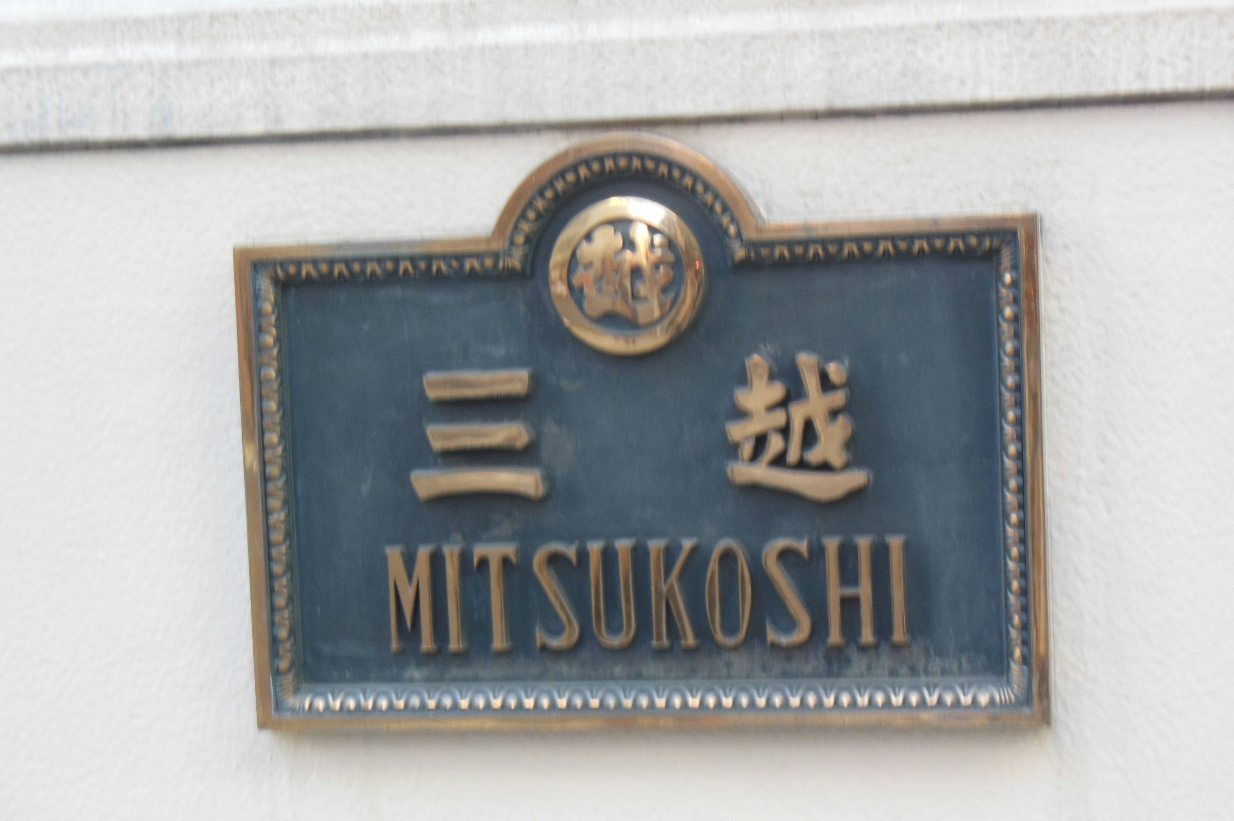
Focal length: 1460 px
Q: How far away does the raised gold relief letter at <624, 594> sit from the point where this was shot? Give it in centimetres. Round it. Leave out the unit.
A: 111
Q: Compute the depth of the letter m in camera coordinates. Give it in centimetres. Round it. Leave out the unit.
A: 113
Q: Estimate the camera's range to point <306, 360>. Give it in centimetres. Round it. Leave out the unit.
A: 114
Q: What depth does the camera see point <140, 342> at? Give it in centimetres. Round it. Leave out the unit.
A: 117
